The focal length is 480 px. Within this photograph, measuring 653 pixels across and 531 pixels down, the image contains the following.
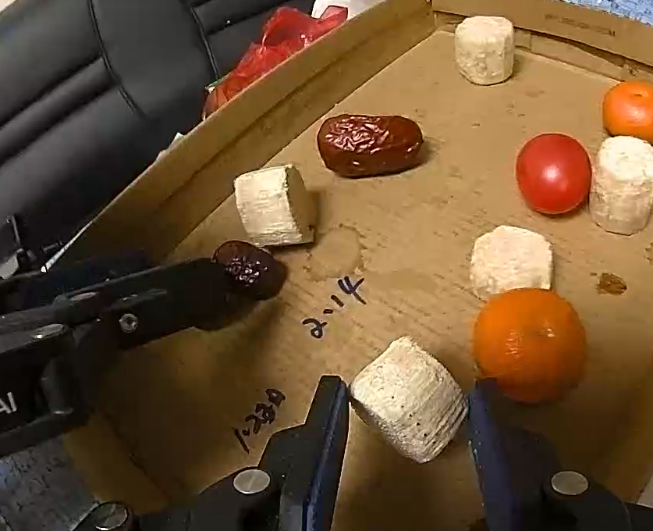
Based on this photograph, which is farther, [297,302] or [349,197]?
[349,197]

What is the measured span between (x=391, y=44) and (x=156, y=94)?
0.771 m

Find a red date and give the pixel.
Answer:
[371,144]

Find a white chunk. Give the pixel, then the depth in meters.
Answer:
(408,398), 0.110 meters

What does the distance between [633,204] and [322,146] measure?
128mm

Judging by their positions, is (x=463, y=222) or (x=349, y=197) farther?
(x=349, y=197)

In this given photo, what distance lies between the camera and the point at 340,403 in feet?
0.356

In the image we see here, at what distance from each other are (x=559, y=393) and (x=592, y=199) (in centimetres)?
7.8

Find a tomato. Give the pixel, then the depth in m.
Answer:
(551, 172), 0.156 m

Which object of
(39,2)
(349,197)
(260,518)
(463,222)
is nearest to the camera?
(260,518)

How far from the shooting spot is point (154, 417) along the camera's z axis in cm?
16.5

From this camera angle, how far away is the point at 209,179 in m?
0.220

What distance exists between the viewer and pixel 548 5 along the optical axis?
217 millimetres

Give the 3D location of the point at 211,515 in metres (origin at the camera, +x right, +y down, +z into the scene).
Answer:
(-0.020, 0.041, 0.071)

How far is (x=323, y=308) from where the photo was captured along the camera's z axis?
6.81 inches

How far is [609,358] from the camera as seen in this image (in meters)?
0.133

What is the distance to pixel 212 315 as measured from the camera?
14.4cm

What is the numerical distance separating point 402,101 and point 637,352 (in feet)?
0.561

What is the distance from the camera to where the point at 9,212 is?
856 mm

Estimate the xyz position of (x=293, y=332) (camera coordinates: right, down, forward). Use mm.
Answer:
(-12, 24, 170)
